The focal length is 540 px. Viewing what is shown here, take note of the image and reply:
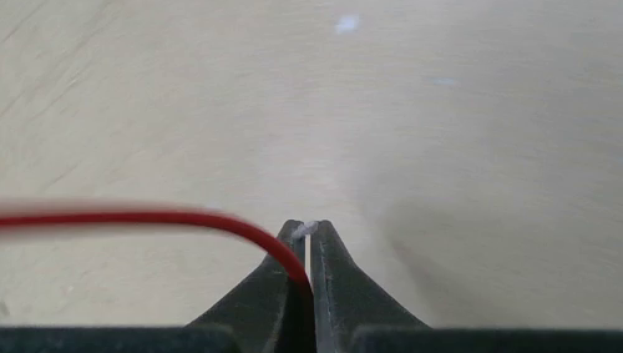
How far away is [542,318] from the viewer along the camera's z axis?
0.15 metres

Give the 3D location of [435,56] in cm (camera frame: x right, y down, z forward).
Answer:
(3.8, -3.7, 16.7)

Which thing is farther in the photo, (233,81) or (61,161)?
(61,161)

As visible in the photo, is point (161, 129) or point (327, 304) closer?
point (327, 304)

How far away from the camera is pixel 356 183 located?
18.0cm

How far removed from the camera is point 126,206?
0.735ft

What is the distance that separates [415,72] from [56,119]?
167mm

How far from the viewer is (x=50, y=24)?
0.25 metres

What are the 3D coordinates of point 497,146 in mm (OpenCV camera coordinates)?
(55, -9, 160)

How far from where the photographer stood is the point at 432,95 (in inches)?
6.61

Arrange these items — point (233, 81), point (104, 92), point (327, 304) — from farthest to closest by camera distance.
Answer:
1. point (104, 92)
2. point (233, 81)
3. point (327, 304)

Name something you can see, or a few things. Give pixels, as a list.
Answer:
- red cable [87, 221]

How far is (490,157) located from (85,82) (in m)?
0.17

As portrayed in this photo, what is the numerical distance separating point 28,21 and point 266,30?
0.13 meters

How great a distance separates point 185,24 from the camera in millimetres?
211

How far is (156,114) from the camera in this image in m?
0.22

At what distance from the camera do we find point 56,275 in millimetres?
248

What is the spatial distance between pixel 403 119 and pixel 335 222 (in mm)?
41
